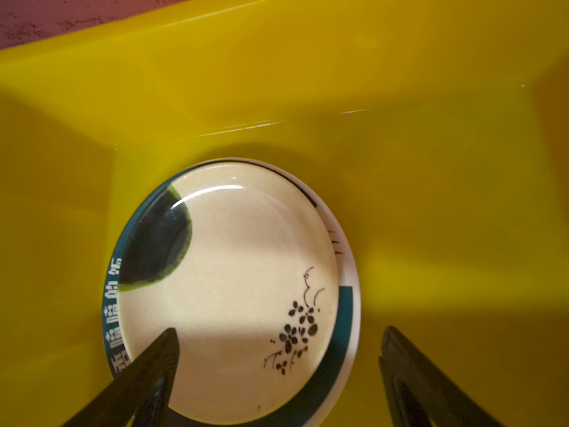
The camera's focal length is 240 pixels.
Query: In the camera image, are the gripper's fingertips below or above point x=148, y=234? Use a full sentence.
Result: In the camera image, the gripper's fingertips are below point x=148, y=234.
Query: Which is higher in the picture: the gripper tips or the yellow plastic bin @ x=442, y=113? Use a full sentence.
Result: In the picture, the yellow plastic bin @ x=442, y=113 appears higher than the gripper tips.
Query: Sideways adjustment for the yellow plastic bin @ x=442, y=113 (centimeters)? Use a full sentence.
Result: The lateral offset of the yellow plastic bin from the gripper fingertips is 12 cm right.
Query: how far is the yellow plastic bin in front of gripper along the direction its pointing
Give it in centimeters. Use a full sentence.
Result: Depth-wise, along the approach, the yellow plastic bin lies in front of the fingers by 12 cm.
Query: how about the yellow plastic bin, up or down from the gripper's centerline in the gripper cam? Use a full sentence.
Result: To point right at the yellow plastic bin, the image-frame shift for the gripper is up.
